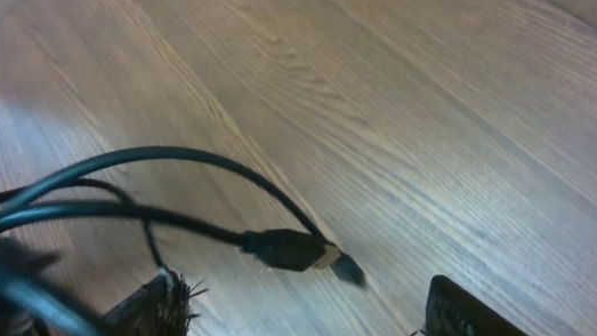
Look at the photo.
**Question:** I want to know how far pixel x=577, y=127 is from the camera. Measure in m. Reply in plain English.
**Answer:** The range from the camera to pixel x=577, y=127 is 0.383 m.

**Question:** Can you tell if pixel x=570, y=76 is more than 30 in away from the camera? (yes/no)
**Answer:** No.

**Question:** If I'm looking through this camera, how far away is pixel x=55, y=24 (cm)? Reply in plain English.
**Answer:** Pixel x=55, y=24 is at a depth of 67.0 cm.

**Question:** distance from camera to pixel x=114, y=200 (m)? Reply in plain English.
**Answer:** In this image, the depth of pixel x=114, y=200 is roughly 0.530 m.

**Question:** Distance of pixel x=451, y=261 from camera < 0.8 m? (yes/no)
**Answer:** Yes.

